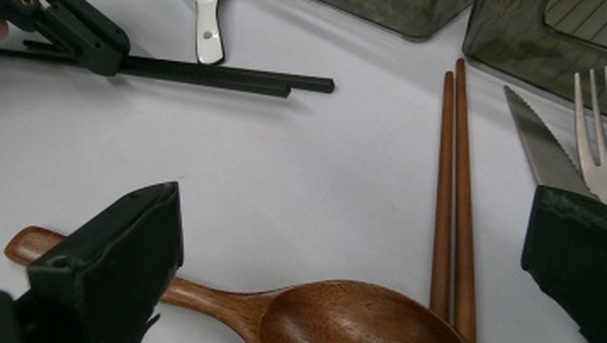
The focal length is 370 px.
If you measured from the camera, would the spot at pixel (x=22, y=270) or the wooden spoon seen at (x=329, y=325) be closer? The wooden spoon seen at (x=329, y=325)
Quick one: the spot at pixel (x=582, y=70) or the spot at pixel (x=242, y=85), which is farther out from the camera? The spot at pixel (x=242, y=85)
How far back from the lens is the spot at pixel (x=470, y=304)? 12.1 centimeters
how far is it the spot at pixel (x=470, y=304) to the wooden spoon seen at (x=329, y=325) 4.7 centimeters
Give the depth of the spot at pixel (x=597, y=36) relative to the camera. 19.9 centimeters
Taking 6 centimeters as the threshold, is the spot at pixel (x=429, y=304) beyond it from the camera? Yes
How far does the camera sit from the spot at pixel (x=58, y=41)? 20.7 centimeters
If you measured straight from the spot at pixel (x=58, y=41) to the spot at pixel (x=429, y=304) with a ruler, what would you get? 22.9 centimeters
